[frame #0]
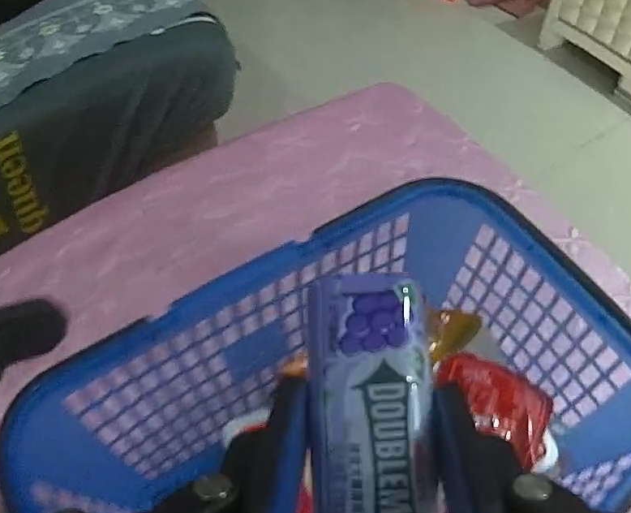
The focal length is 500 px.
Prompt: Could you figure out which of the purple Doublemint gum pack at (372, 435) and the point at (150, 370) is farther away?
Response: the point at (150, 370)

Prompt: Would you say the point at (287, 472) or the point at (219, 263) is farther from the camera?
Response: the point at (219, 263)

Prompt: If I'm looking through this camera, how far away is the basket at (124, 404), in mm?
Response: ~193 mm

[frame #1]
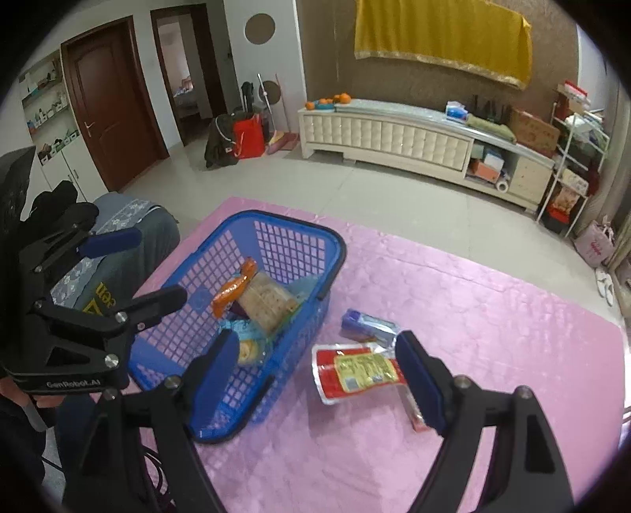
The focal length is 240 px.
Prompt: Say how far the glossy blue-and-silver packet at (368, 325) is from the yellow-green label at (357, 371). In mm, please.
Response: ~62 mm

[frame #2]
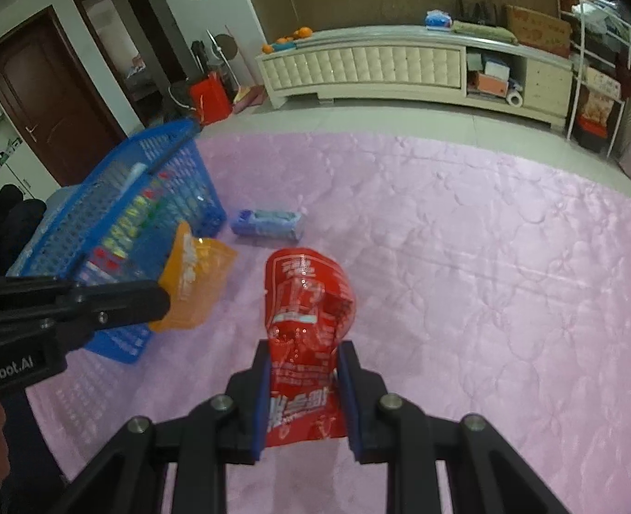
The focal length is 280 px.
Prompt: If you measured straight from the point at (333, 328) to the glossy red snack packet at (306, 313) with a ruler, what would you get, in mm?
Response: ~13 mm

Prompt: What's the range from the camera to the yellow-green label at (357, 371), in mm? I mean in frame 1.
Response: ~254 mm

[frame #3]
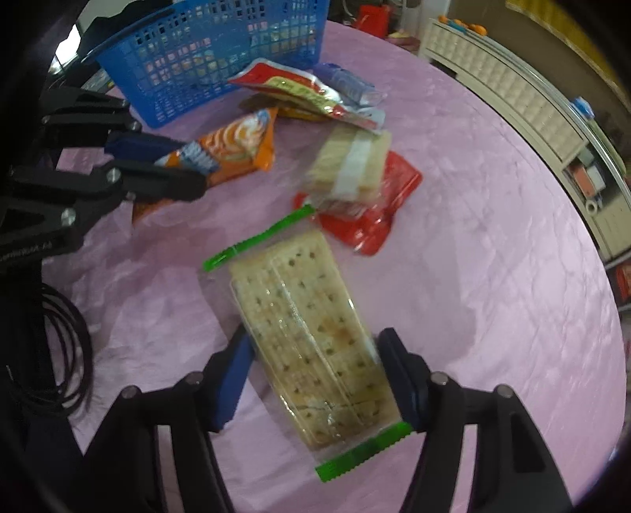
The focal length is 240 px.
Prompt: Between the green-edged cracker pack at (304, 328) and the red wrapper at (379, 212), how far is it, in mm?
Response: ~73 mm

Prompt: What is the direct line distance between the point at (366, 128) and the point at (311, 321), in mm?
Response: ~121 mm

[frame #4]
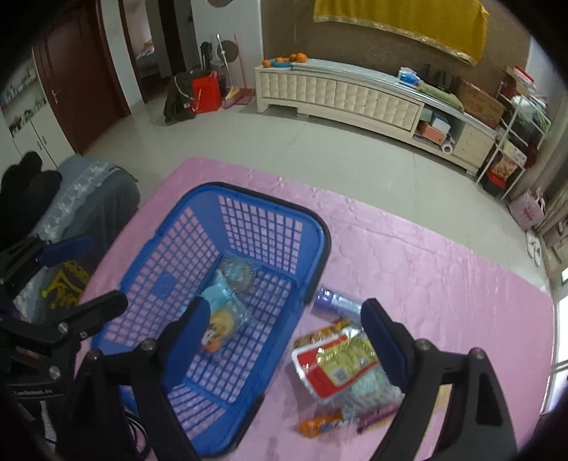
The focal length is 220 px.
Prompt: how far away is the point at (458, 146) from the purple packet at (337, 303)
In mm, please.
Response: ~1370 mm

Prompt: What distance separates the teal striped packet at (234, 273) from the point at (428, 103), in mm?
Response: ~1304 mm

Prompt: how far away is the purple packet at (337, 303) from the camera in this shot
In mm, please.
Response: ~254 mm

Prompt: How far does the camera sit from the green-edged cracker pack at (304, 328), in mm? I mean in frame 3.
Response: ~102 mm

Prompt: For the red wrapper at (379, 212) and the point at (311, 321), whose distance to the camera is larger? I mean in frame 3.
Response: the red wrapper at (379, 212)

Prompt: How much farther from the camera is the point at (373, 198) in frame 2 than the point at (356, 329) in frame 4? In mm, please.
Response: 50 mm

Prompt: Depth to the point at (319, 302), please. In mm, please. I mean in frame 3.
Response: ~105 mm

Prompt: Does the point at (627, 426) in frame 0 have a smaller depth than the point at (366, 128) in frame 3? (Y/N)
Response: N

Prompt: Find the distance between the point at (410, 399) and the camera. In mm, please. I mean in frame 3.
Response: ~68 mm

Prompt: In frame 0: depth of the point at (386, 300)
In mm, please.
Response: ~115 mm

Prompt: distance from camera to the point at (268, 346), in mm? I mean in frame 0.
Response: ~234 mm

